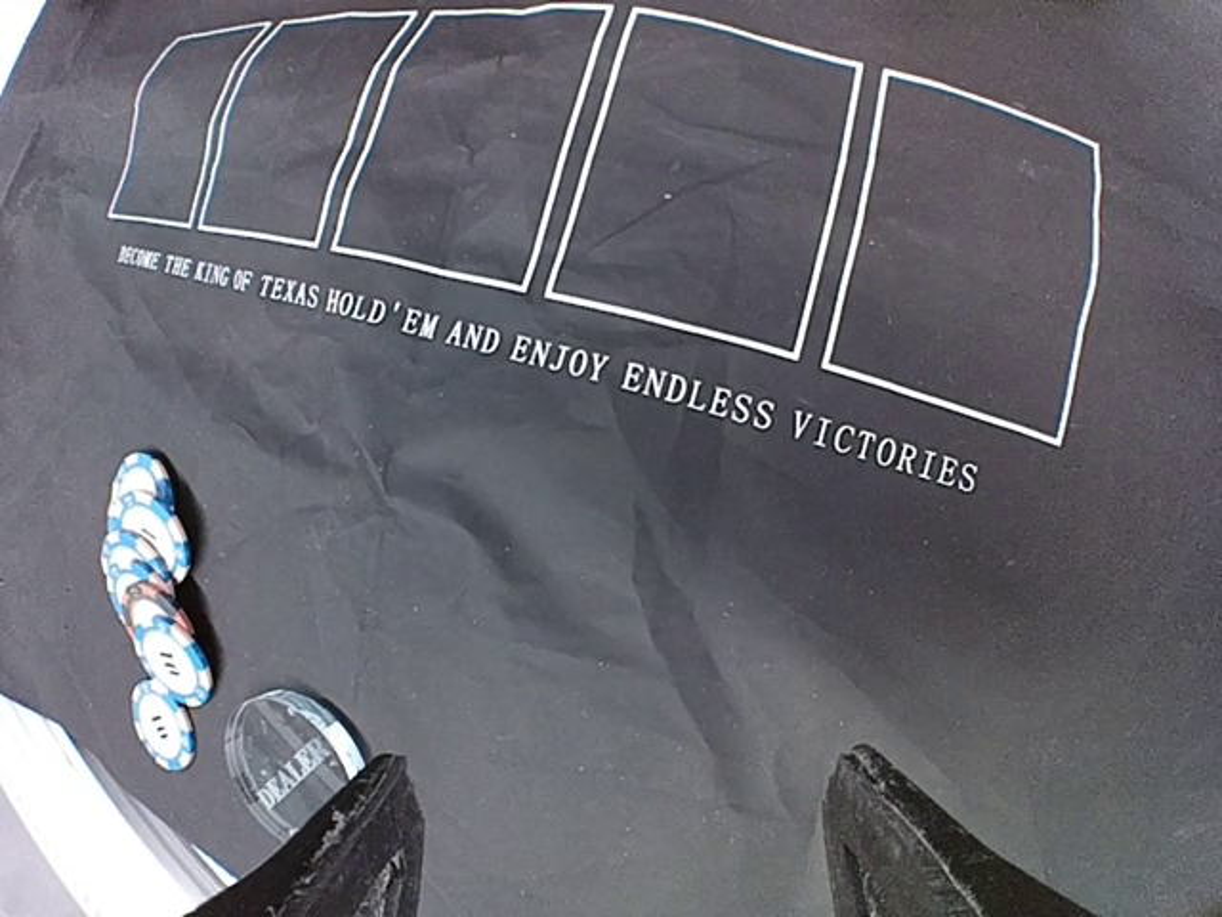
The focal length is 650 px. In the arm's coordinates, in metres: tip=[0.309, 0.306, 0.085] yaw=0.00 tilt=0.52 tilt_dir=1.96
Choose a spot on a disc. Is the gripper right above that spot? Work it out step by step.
Disc: at (159, 717)
Where the gripper would land: (681, 664)
Gap right in the picture ≈ -0.211 m
Gap up in the picture ≈ -0.045 m
Picture right, in the arm's axes = (cos(yaw), sin(yaw)) = (cos(0.00), sin(0.00)) = (1.000, 0.000)
Picture up, in the arm's axes = (-sin(yaw), cos(yaw)) = (0.000, 1.000)
Move = gap right · picture right + gap up · picture up = -0.211 · (1.000, 0.000) + (-0.045) · (0.000, 1.000) = (-0.211, -0.045) m
Target = tip + move = (0.309, 0.306) + (-0.211, -0.045) = (0.098, 0.261) m
Length of the move = √((-0.211)² + (-0.045)²) = 0.216 m
Lined up (within 0.02 m)? 0.216 ≥ 0.02, so no
